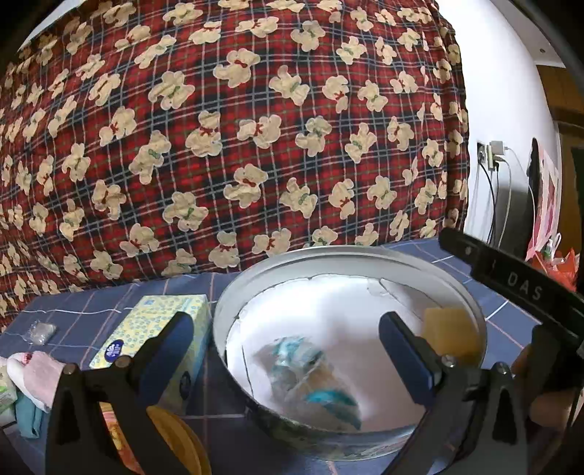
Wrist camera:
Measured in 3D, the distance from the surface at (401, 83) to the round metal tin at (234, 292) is 540 mm.
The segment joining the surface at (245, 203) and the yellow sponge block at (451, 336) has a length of 342 mm.
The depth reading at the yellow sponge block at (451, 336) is 131 mm.
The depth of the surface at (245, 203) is 367 mm.
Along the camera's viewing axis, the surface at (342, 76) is 322 mm out.
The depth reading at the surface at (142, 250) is 341 mm.
